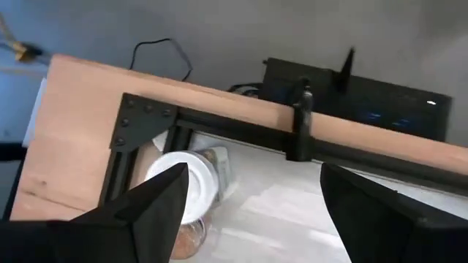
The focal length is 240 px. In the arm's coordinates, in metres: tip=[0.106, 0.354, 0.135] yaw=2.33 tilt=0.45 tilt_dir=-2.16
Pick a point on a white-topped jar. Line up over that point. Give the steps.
White-topped jar: pixel (202, 183)
Where the gripper would land: (261, 164)
Error right in the image ≈ -0.034 m
Error up in the image ≈ -0.009 m
Image right, in the arm's axes = (cos(yaw), sin(yaw)) = (cos(2.33), sin(2.33)) = (-0.688, 0.725)
Image up, in the arm's axes = (-sin(yaw), cos(yaw)) = (-0.725, -0.688)
Move = error right × image right + error up × image up = -0.034 × (-0.688, 0.725) + (-0.009) × (-0.725, -0.688) = (0.030, -0.018) m
New position = tip + move = (0.106, 0.354) + (0.030, -0.018) = (0.136, 0.336) m
Distance to move = √(0.030² + (-0.018)²) = 0.035 m
Lined up before moving (within 0.02 m)? 0.035 ≥ 0.02, so no
